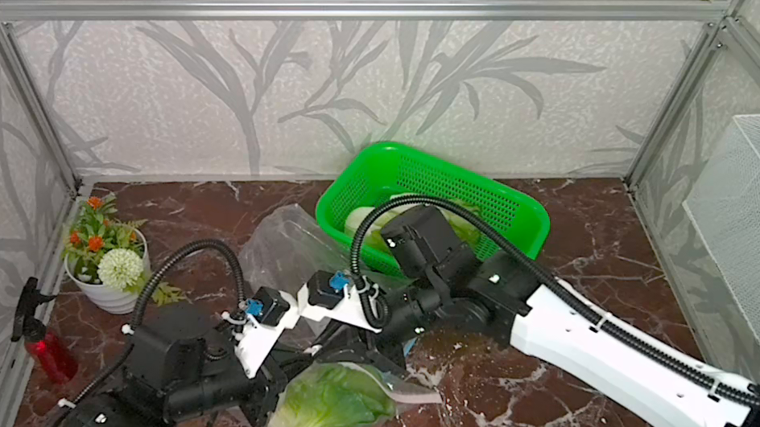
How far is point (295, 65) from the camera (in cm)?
106.6
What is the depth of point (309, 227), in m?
1.045
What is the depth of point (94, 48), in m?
1.031
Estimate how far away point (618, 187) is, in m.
1.224
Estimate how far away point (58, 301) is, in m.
1.045
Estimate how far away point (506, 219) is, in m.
1.111
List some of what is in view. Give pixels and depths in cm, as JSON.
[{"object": "red spray bottle", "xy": [58, 363], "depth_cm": 91.6}]
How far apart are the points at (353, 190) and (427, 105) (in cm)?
21.6
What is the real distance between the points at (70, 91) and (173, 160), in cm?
23.5
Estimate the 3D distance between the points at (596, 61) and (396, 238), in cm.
69.5
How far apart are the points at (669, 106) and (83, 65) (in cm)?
108.1
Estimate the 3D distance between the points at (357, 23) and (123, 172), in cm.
59.1
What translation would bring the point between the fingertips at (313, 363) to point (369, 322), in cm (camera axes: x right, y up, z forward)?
6.1, 6.2, -9.2
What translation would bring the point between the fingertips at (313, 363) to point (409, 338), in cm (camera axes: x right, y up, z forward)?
10.6, 4.1, -6.4
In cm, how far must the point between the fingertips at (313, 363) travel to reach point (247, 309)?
15.1
